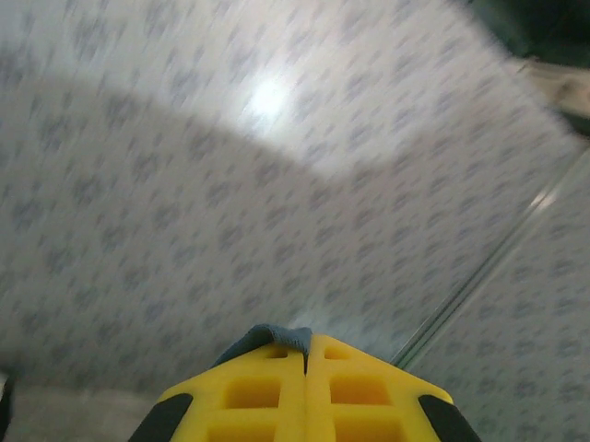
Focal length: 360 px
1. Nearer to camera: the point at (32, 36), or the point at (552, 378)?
the point at (32, 36)
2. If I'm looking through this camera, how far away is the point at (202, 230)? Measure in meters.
approximately 0.611 m
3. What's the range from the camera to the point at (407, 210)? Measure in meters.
approximately 0.753 m
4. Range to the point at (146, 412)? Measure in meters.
approximately 0.733 m
